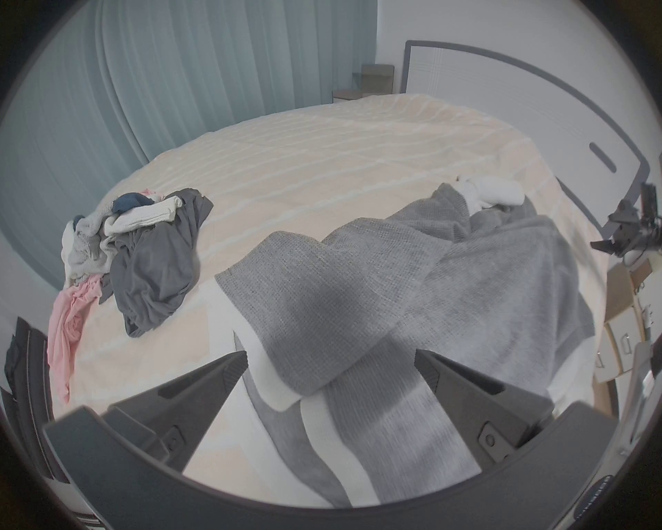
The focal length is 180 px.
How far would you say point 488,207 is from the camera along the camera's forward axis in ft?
0.672

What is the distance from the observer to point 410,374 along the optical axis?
0.413 ft

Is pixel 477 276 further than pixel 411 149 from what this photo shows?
No

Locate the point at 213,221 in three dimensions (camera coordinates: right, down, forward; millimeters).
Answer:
(-196, -72, 264)

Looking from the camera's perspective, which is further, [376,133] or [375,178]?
[376,133]

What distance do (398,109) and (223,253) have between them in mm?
867

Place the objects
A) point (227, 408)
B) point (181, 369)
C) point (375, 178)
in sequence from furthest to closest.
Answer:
point (375, 178) > point (181, 369) > point (227, 408)

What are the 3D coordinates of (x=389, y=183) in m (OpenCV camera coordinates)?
(0.104, -0.141, 0.286)

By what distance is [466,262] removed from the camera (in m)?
0.177

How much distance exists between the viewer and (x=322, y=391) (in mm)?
123

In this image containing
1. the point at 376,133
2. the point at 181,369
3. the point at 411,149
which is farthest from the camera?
the point at 376,133

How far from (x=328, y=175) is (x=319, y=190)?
0.055 metres

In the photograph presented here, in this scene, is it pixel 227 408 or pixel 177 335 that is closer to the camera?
pixel 227 408

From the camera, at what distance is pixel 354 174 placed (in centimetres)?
30.9

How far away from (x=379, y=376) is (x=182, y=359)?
0.202 meters

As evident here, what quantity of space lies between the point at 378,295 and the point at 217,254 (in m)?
0.212

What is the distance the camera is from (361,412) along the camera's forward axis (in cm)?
11.1

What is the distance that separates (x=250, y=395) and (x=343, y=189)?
0.297m

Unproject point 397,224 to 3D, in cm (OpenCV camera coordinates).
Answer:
(7.5, -4.5, 19.1)

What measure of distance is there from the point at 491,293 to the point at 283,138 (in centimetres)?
60.2

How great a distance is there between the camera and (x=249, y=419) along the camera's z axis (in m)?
0.114

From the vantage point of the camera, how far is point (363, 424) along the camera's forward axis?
0.348ft

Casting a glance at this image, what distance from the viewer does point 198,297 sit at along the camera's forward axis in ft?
0.605
